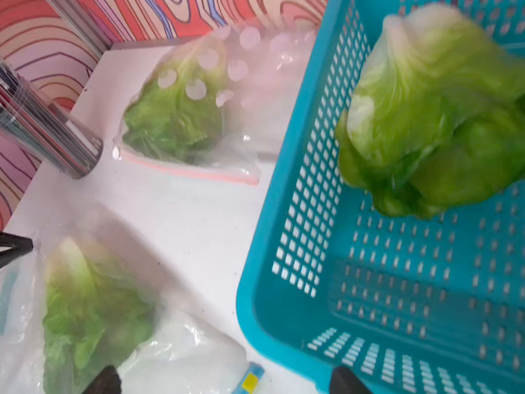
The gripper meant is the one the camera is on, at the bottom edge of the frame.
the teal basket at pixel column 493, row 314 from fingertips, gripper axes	Right by 198 millimeters, down by 75 millimeters, forward by 106 millimeters
